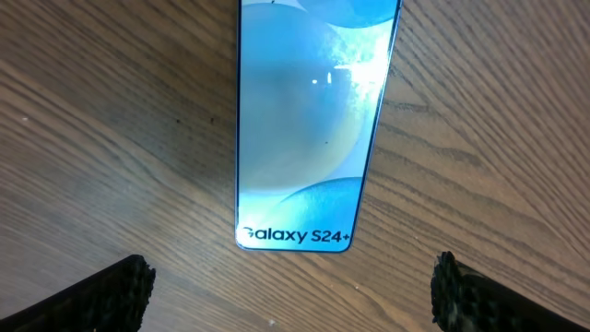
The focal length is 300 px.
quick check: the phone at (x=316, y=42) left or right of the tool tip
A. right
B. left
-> A.
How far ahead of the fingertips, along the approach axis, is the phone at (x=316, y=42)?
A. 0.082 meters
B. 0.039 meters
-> A.
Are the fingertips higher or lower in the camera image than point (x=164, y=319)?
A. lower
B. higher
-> B.
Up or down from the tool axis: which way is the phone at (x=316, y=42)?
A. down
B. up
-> B.
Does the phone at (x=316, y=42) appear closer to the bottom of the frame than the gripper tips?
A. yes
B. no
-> B.
